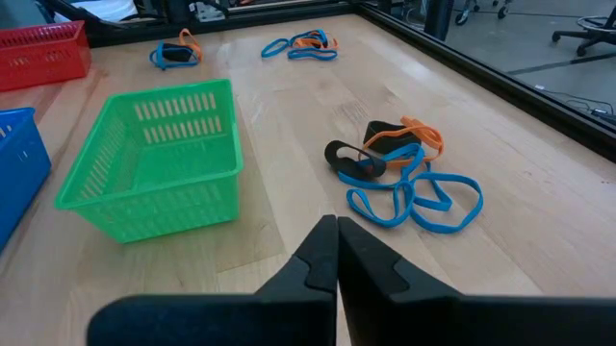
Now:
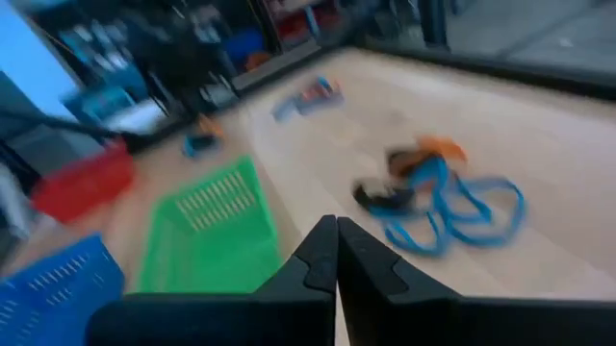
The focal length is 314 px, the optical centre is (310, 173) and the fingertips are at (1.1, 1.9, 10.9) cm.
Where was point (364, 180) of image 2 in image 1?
[339, 143]
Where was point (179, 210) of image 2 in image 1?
[135, 113]
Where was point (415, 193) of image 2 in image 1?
[386, 170]
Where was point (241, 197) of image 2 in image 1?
[207, 119]
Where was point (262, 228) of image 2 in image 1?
[226, 157]
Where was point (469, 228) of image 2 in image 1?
[426, 212]
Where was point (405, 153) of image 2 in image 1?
[386, 125]
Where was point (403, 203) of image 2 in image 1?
[373, 176]
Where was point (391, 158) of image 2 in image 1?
[370, 127]
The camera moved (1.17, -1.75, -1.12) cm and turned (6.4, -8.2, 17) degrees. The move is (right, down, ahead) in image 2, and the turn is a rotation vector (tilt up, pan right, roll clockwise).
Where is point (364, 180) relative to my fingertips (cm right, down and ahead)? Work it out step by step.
Same point in image 1: (339, 143)
Lens distortion: small
With the camera's turn undone = (339, 143) rotated by (-6.4, 8.2, -17) degrees = (379, 163)
Disparity in y = 163 − 180 = -17 px
Pixels from centre = 163 − 173 = -10 px
Depth = (focal length × move down − pixels from centre × move ahead) ÷ disparity = (314 × (-1.75) − (-10) × (-1.12)) ÷ (-17) = (-549.5 − 11.2) ÷ (-17) = -560.7 ÷ (-17) = 33.0 cm
Right of the camera = (x − centre x) × depth ÷ focal length = (364 − 310) × 33.0 ÷ 314 = 5.7 cm
Down from the camera = (y − centre y) × depth ÷ focal length = (180 − 173) × 33.0 ÷ 314 = 0.7 cm
From the fingertips = (right, down, depth) − fingertips = (5.7, 0.7, 33.0) − (1.1, 1.9, 10.9) = (4.6, -1.2, 22.1) cm
Would the fingertips close on that exact spot? no
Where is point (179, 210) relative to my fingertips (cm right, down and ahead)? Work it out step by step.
Same point in image 1: (135, 113)
Lens distortion: small
With the camera's turn undone = (135, 113) rotated by (-6.4, 8.2, -17) degrees = (186, 194)
Disparity in y = 194 − 210 = -16 px
Pixels from centre = 194 − 173 = 21 px
Depth = (focal length × move down − pixels from centre × move ahead) ÷ disparity = (314 × (-1.75) − 21 × (-1.12)) ÷ (-16) = (-549.5 − (-23.52)) ÷ (-16) = -525.98 ÷ (-16) = 32.9 cm
Right of the camera = (x − centre x) × depth ÷ focal length = (179 − 310) × 32.9 ÷ 314 = -13.7 cm
Down from the camera = (y − centre y) × depth ÷ focal length = (210 − 173) × 32.9 ÷ 314 = 3.9 cm
From the fingertips = (right, down, depth) − fingertips = (-13.7, 3.9, 32.9) − (1.1, 1.9, 10.9) = (-14.8, 2.0, 22.0) cm
Would the fingertips close on that exact spot? no
